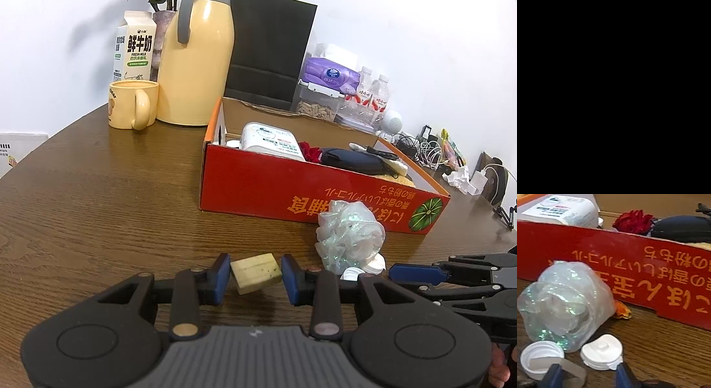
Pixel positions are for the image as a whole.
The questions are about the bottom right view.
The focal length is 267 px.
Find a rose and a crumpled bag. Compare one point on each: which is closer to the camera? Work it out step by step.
Rose: at (634, 221), depth ≈ 28.9 cm
Crumpled bag: at (566, 300), depth ≈ 16.5 cm
Compare the depths: 16.5 < 28.9
Answer: crumpled bag
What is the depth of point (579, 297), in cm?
16.7
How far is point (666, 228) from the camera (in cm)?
22.4
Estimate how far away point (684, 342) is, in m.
0.19
